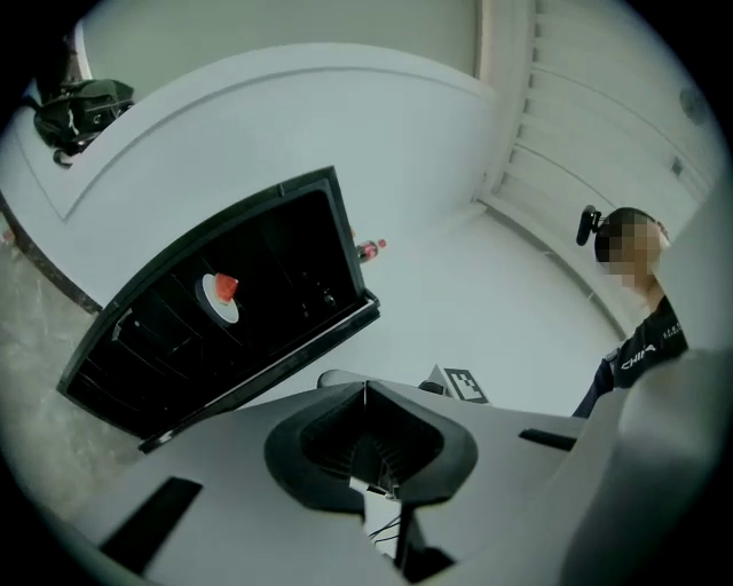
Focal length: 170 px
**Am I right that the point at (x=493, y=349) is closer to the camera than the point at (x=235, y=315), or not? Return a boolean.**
false

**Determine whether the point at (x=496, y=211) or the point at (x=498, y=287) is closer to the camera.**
the point at (x=498, y=287)

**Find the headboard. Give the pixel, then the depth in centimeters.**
can't see any headboard

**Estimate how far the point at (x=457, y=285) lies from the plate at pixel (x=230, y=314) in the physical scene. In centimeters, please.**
112.0 cm

